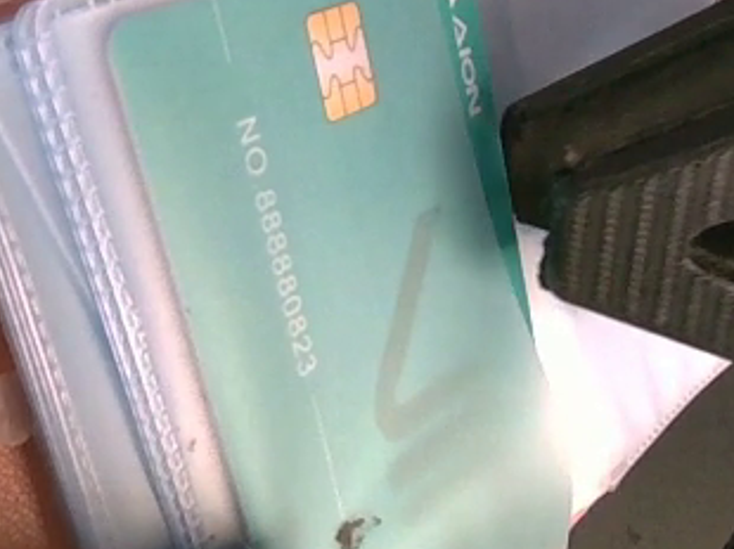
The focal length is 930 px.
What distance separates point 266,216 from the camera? ~0.090 m
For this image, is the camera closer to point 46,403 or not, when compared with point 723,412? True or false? True
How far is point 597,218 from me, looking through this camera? ~0.105 m
